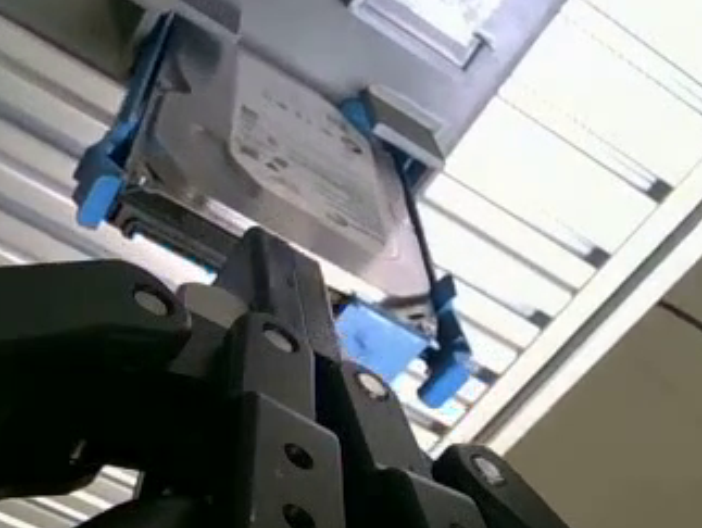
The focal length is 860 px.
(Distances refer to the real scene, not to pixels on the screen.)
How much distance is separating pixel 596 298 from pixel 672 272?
35 mm

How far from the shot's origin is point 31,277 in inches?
3.76

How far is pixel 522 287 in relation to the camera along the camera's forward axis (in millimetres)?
422

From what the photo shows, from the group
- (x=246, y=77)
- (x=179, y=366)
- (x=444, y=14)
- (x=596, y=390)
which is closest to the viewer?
(x=179, y=366)

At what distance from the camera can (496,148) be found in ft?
1.263

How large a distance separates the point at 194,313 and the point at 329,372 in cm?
2.1

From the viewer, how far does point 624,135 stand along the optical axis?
38.8 centimetres

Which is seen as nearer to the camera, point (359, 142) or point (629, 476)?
point (359, 142)

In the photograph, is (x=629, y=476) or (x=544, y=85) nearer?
(x=544, y=85)

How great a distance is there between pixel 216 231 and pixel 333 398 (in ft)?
0.350

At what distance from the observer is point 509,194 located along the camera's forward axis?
0.396 metres

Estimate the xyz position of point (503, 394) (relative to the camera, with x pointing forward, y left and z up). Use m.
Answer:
(0.451, -0.077, -0.067)

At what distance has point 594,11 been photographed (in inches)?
14.19

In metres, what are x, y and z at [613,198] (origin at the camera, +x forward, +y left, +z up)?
(0.403, -0.116, 0.029)

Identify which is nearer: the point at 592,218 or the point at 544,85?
the point at 544,85

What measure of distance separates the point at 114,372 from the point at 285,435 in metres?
0.022

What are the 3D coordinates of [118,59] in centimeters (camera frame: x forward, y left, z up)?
(34.4, 9.5, 8.3)

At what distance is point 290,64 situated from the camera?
0.348 m

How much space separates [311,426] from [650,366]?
4.834 ft

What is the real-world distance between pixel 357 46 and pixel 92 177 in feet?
0.568

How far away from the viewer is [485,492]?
4.36 inches

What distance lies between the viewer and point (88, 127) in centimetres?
36.0

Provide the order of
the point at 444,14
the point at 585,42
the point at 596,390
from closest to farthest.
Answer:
the point at 444,14 < the point at 585,42 < the point at 596,390
